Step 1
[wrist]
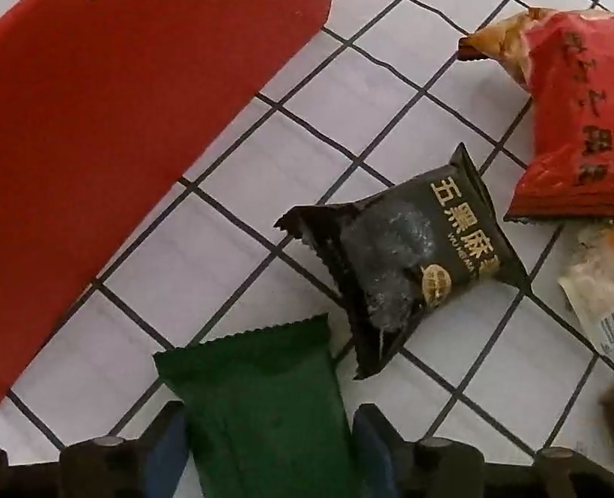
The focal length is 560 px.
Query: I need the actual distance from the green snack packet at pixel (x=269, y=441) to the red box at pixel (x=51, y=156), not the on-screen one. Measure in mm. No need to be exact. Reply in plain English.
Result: The red box at pixel (x=51, y=156) lies at a distance from the green snack packet at pixel (x=269, y=441) of about 95 mm.
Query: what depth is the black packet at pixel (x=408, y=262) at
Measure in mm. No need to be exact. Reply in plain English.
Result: The black packet at pixel (x=408, y=262) is at a depth of 163 mm.
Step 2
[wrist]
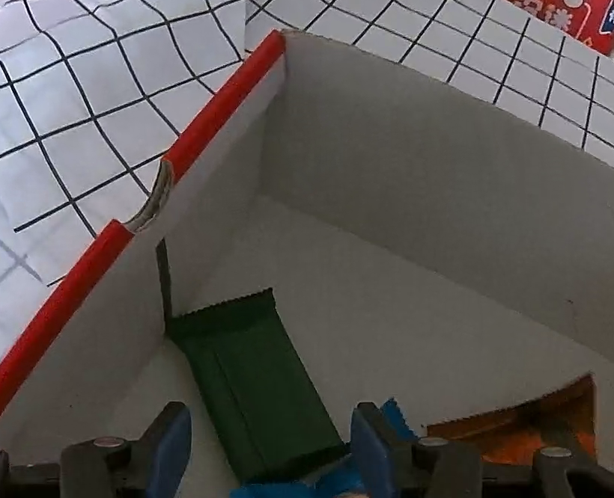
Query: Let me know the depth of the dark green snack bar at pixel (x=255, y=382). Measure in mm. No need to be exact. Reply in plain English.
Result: The dark green snack bar at pixel (x=255, y=382) lies at roughly 238 mm from the camera.
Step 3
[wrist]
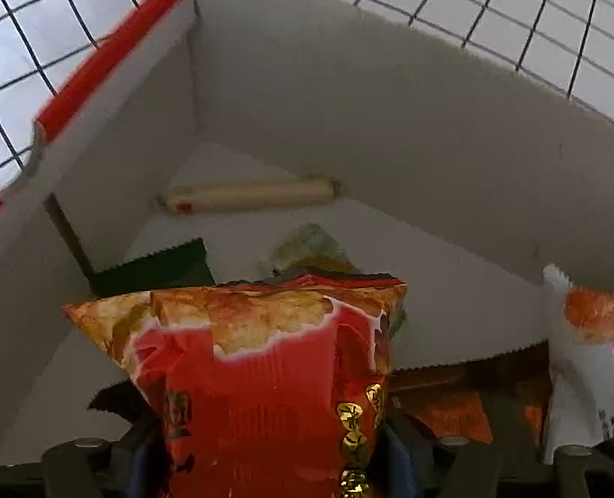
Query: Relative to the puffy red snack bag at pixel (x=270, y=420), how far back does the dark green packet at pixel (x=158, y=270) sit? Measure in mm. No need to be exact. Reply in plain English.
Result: The difference in camera distance, the dark green packet at pixel (x=158, y=270) minus the puffy red snack bag at pixel (x=270, y=420), is 126 mm.
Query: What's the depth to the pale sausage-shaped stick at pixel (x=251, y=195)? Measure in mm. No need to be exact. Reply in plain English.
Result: From where the picture was taken, the pale sausage-shaped stick at pixel (x=251, y=195) is about 266 mm away.
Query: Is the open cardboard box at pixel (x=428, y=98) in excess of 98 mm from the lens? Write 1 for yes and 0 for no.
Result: 1
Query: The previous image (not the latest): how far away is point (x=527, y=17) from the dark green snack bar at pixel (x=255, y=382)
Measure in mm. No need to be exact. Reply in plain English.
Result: The distance of the dark green snack bar at pixel (x=255, y=382) from point (x=527, y=17) is about 442 mm.
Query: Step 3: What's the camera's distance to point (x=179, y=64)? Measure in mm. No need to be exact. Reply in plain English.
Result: By my estimate, point (x=179, y=64) is 226 mm from the camera.
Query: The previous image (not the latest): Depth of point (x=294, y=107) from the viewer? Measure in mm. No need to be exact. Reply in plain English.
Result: The range from the camera to point (x=294, y=107) is 256 mm.
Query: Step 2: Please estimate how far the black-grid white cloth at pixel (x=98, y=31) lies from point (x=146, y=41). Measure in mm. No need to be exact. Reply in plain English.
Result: In the real scene, the black-grid white cloth at pixel (x=98, y=31) and point (x=146, y=41) are separated by 34 mm, point to point.
